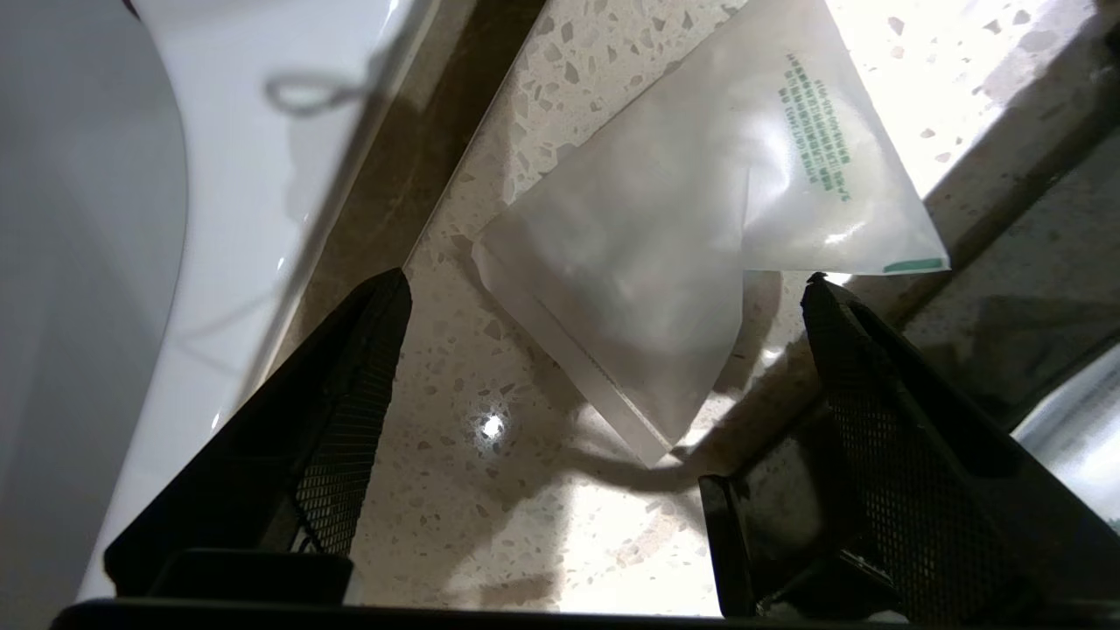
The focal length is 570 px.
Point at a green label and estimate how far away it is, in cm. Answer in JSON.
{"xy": [810, 112], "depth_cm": 11.1}
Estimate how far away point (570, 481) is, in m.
0.17
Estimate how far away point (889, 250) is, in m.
0.11
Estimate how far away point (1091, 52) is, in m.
0.12
